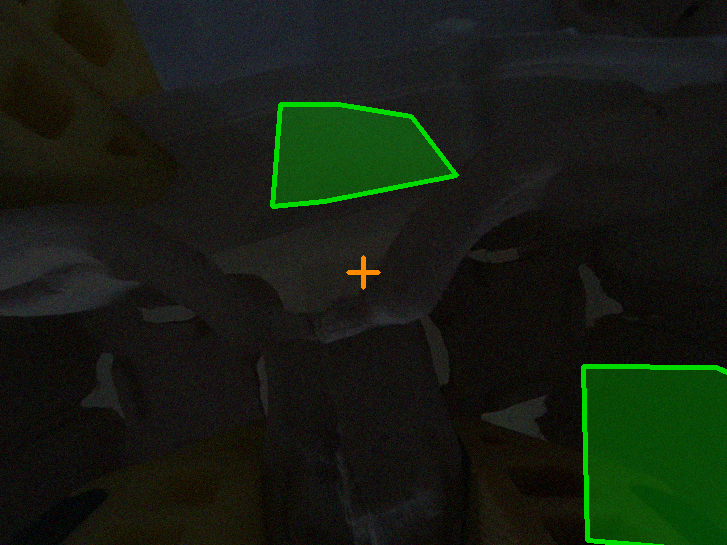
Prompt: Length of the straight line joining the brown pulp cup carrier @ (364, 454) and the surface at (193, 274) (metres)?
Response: 0.035 meters

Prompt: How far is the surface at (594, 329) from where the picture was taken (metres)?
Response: 0.110 meters

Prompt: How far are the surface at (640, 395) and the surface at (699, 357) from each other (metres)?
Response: 0.018 meters

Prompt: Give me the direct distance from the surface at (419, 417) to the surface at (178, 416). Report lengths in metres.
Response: 0.072 meters

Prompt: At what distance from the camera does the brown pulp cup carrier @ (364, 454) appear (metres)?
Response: 0.064 meters

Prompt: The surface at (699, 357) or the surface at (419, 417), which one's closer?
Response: the surface at (419, 417)

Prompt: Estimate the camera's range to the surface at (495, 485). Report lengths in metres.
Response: 0.063 meters

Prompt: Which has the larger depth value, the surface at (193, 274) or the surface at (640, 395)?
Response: the surface at (640, 395)

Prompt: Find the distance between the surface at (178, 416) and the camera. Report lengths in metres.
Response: 0.111 meters

